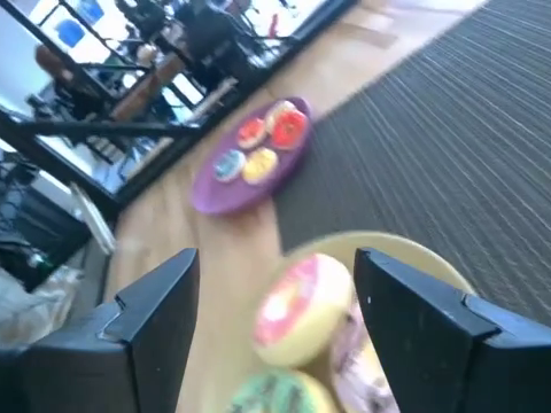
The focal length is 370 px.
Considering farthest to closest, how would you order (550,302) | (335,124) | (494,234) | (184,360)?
(335,124)
(494,234)
(550,302)
(184,360)

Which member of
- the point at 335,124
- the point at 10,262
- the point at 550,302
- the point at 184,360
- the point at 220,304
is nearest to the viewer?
the point at 184,360

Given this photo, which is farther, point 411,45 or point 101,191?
point 101,191

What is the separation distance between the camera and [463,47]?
381mm

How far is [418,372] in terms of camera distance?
78 millimetres

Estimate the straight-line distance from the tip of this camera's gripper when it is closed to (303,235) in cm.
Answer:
24.1

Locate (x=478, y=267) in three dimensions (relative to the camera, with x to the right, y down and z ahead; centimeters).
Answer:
(12.2, 3.7, 23.3)

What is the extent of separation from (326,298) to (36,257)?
2.477 feet

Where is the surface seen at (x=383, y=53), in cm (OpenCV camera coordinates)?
(13.4, -19.1, 47.2)

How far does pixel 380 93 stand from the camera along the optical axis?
42.1cm

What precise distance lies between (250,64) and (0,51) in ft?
10.121

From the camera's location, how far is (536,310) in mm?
201

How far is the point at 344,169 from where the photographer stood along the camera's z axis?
372 millimetres

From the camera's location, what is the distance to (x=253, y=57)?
0.668m

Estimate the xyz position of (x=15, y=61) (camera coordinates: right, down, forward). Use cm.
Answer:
(-204.8, -114.5, 277.6)

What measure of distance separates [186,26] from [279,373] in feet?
1.876

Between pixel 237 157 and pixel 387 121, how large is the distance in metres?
0.202

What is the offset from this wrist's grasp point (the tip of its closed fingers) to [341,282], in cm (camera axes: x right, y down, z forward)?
(3.8, 3.0, 13.0)

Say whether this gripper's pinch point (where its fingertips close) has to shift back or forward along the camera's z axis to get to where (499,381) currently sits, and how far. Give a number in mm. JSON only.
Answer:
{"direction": "back", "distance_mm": 52}

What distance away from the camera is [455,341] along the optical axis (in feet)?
0.219

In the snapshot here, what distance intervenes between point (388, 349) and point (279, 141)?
38.1 cm

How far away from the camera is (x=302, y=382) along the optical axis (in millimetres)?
222

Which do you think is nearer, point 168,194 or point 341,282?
point 341,282

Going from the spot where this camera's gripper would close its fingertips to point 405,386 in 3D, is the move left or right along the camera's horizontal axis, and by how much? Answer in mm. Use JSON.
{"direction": "right", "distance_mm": 26}

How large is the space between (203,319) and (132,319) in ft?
1.052

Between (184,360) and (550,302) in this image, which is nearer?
(184,360)

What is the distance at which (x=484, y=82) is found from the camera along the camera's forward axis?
33.1 cm
